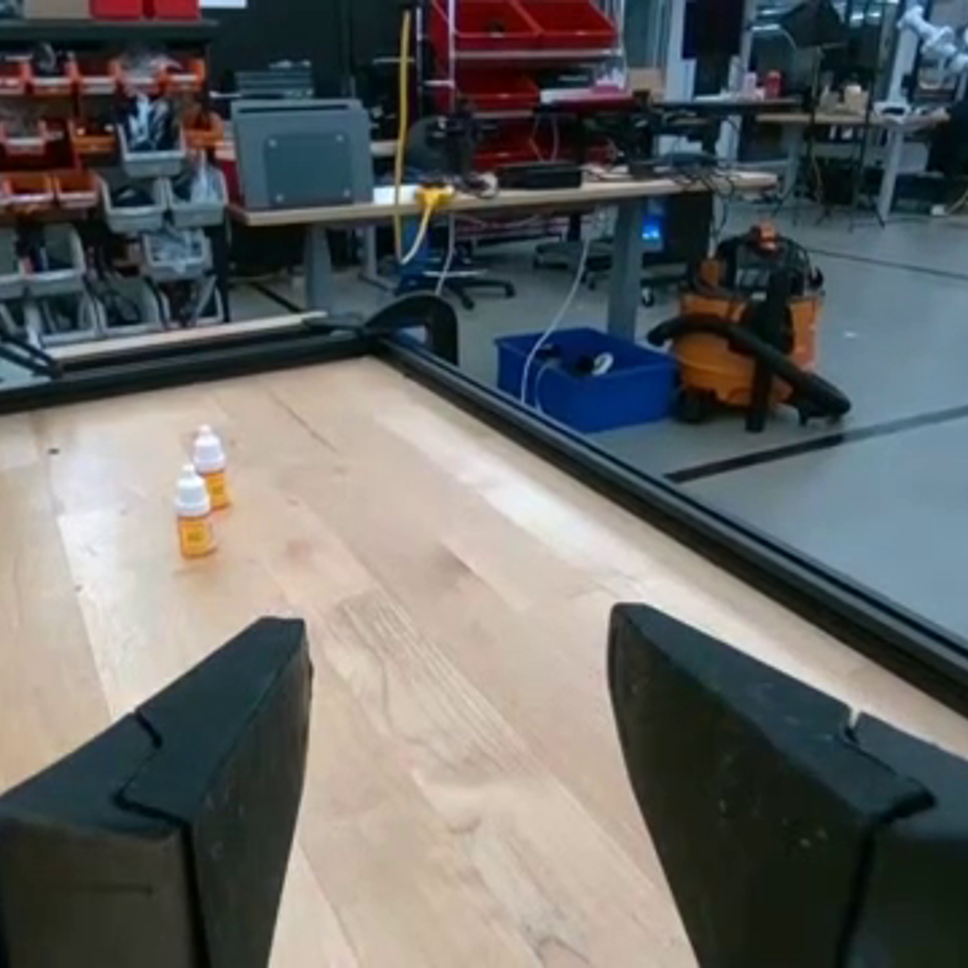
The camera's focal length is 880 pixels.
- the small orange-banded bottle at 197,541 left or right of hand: Left
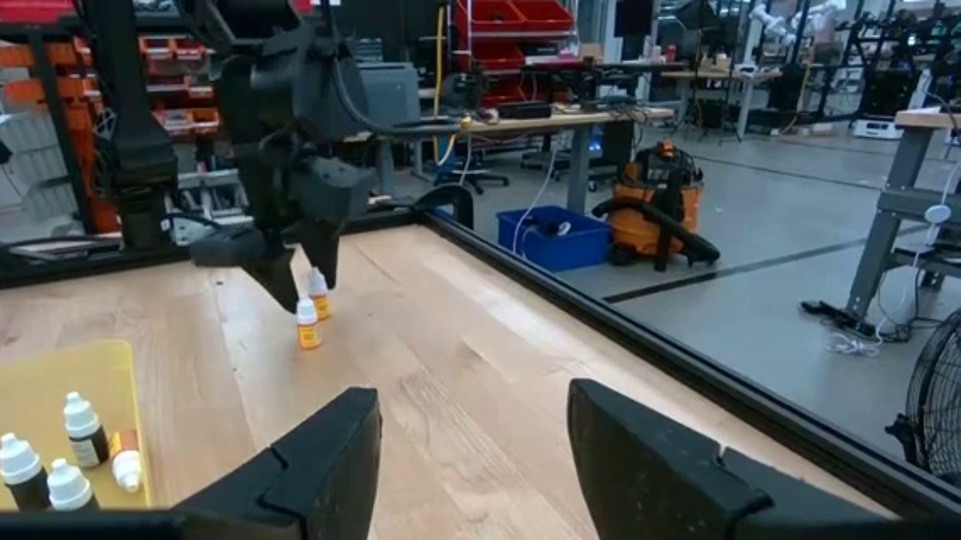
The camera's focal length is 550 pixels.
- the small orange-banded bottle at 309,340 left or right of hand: Left
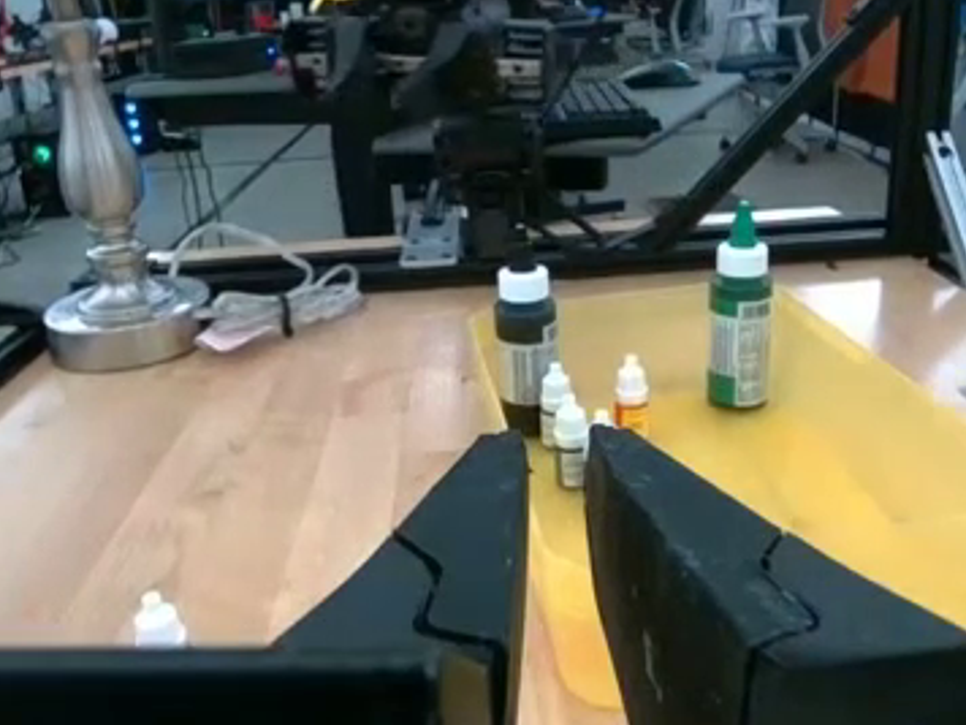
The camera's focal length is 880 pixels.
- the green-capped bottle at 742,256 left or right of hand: Right
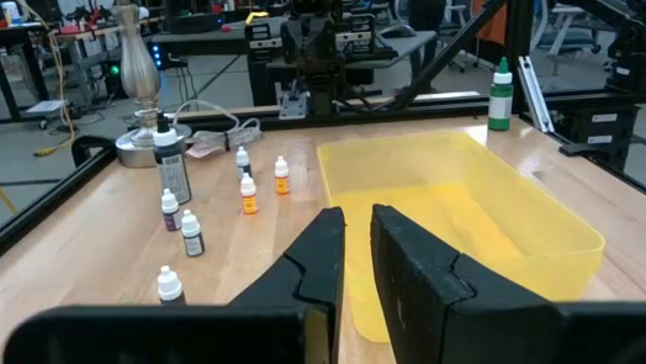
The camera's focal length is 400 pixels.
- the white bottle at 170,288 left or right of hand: Left
